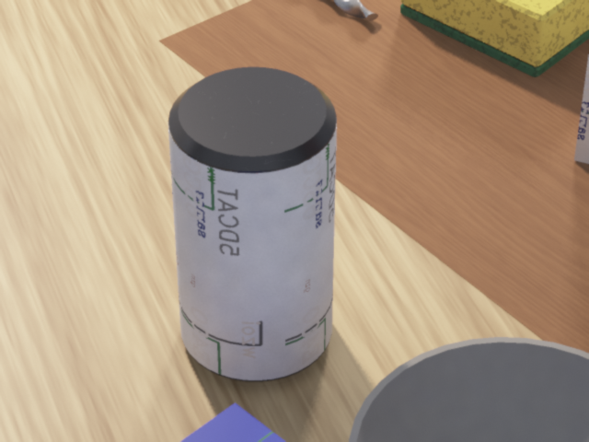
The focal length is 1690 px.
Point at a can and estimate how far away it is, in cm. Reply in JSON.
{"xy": [254, 221], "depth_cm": 65.3}
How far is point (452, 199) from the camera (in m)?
0.807
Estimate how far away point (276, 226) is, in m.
0.656
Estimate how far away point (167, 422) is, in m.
0.699
